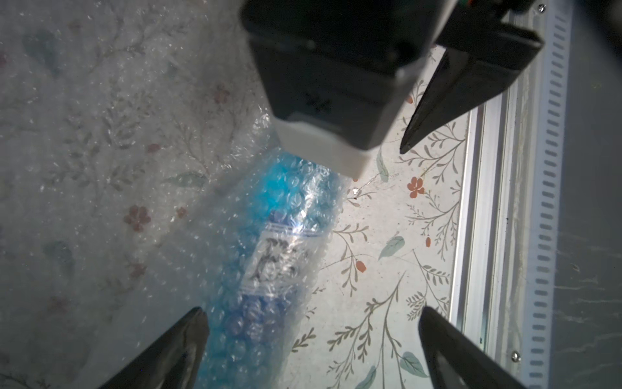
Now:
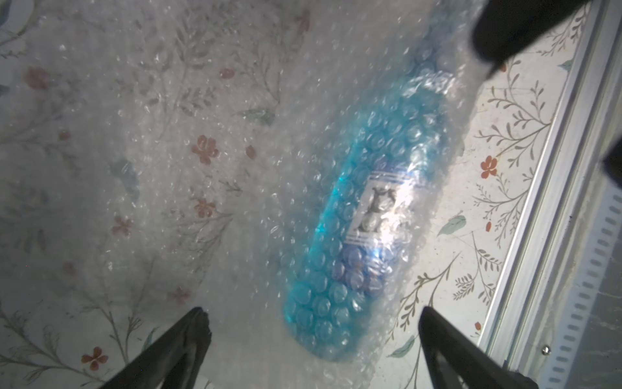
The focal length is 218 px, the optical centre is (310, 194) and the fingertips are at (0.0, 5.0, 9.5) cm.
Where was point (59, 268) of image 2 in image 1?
out of view
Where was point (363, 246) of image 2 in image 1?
[262, 296]
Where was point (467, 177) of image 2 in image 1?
[396, 199]
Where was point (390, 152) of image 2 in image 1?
[286, 204]
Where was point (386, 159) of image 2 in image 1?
[283, 212]
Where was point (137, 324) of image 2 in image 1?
out of view
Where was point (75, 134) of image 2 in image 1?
[9, 225]
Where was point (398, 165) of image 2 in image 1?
[290, 216]
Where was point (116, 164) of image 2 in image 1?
[50, 245]
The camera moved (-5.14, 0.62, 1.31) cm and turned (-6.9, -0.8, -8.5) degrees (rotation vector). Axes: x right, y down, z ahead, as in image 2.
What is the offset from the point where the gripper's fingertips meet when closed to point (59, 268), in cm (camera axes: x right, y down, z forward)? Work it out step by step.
Same point in image 1: out of view, so can't triangulate
Depth ~ 13.2 cm
Right of the camera ~ -15.3 cm
Down from the camera ~ 4.2 cm
Offset = (right, down, depth) - fingertips = (-15.3, 4.2, 13.2) - (0.0, 5.0, 9.5) = (-15.3, -0.8, 3.7) cm
Between the fingers? no
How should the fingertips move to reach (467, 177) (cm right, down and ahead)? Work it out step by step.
Same point in image 1: (396, 199)
Lens distortion: small
Without the rotation = (396, 199) rotated by (6.9, 0.8, 8.5) degrees = (400, 186)
Disparity in x = 400 - 467 = -67 px
Pixels from centre = 400 - 310 = 90 px
Depth = (focal length * move right - pixels from centre * move ahead) / disparity = (218 * (-5.14) - 90 * 1.31) / (-67) = (-1120.52 - 117.9) / (-67) = -1238.42 / (-67) = 18.5 cm
Right of the camera = (x - centre x) * depth / focal length = (467 - 310) * 18.5 / 218 = 13.3 cm
Down from the camera = (y - centre y) * depth / focal length = (177 - 194) * 18.5 / 218 = -1.4 cm
Offset = (right, down, depth) - fingertips = (13.3, -1.4, 18.5) - (0.0, 5.0, 9.5) = (13.3, -6.4, 9.0) cm
Between the fingers? no
